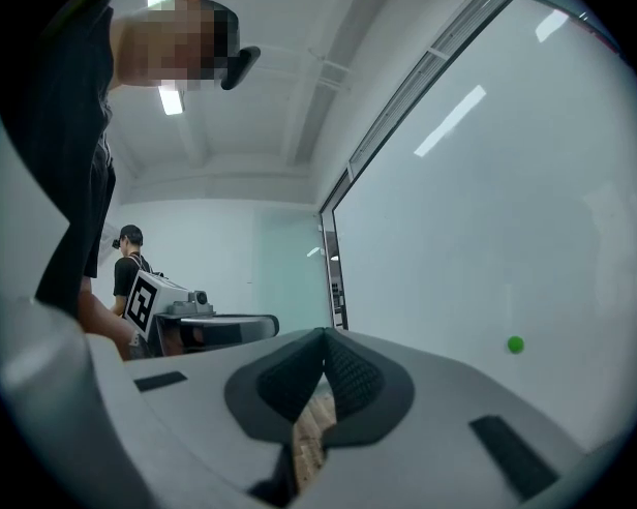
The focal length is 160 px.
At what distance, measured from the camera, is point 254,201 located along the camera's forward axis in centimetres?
195.4

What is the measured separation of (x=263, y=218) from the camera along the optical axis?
6.291 feet

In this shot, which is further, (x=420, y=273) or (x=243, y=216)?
(x=243, y=216)

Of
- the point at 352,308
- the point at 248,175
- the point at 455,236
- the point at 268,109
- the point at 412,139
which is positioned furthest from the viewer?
the point at 248,175

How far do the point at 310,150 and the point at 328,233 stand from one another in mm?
1447

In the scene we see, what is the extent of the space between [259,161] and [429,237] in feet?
8.77

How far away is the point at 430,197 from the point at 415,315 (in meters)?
0.32

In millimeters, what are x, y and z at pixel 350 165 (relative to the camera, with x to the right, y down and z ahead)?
(287, -822, 1293)

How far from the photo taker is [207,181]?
190.4cm

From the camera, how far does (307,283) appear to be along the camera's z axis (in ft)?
6.14

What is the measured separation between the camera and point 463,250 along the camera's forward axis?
25.9cm

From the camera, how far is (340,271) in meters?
0.84

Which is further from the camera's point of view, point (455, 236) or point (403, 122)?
point (403, 122)

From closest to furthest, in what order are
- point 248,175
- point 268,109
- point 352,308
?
point 352,308 → point 268,109 → point 248,175

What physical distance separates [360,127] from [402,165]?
104.4 centimetres

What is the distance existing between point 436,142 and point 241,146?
2.69m

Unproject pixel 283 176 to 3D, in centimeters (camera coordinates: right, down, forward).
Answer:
(-55.5, -123.5, 228.3)

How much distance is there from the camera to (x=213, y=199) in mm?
1817

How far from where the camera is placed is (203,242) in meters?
1.66

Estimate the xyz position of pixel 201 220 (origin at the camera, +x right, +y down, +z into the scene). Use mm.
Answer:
(-1508, -421, 1713)

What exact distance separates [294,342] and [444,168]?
1.470 ft

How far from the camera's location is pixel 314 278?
1912mm

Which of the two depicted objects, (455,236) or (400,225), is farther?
(400,225)
